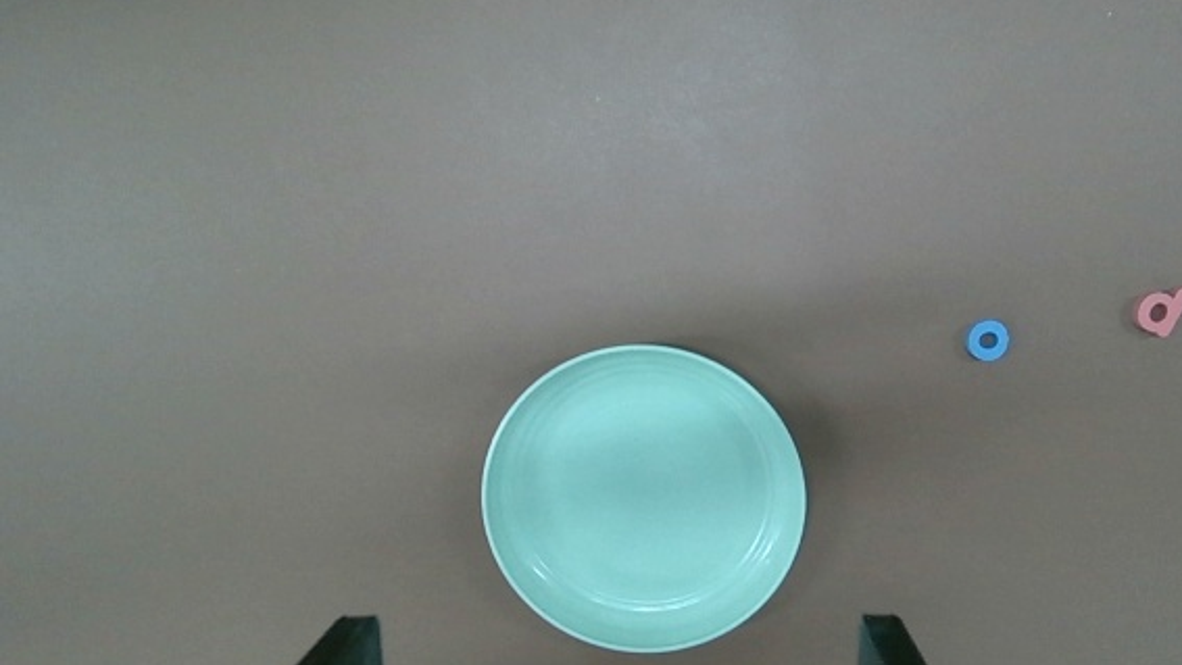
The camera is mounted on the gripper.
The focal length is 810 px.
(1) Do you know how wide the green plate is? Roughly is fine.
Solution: 196 mm
